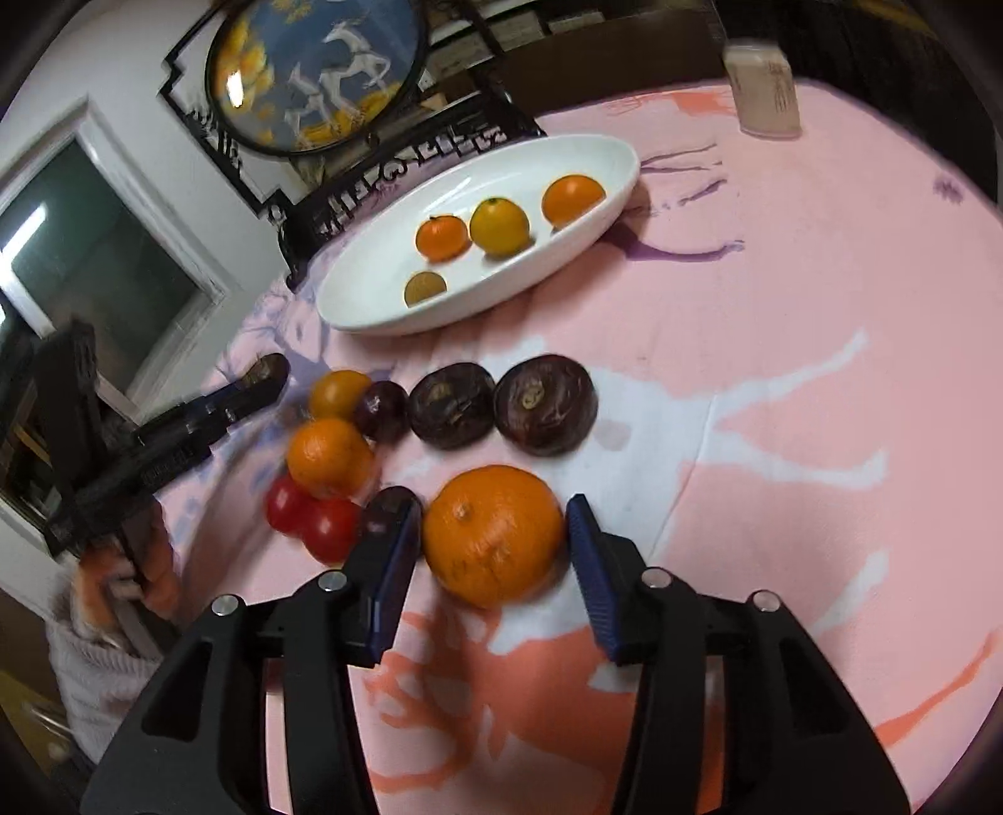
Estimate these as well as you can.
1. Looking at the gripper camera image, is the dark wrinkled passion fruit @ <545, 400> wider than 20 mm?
Yes.
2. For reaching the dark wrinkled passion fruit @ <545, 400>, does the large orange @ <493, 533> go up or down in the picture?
Up.
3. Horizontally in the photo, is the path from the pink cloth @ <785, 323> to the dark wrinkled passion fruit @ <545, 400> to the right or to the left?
Left.
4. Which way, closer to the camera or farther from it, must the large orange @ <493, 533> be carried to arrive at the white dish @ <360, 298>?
Farther.
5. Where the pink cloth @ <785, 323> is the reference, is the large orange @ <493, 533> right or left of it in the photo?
Left.
